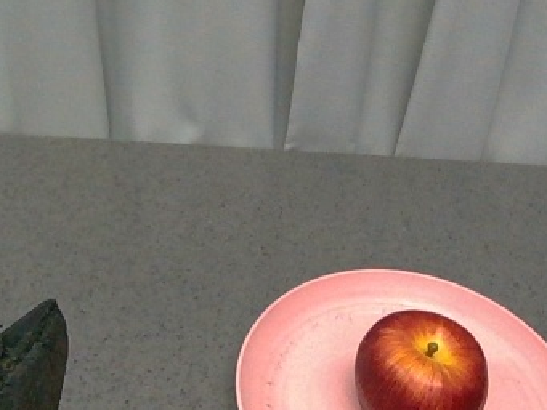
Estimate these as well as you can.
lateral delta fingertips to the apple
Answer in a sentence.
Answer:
I'd say 7.8 cm right.
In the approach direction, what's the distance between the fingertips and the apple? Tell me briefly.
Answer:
19.5 cm in the pointing direction.
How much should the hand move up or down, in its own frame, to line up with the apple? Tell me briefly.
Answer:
About 19.7 cm down.
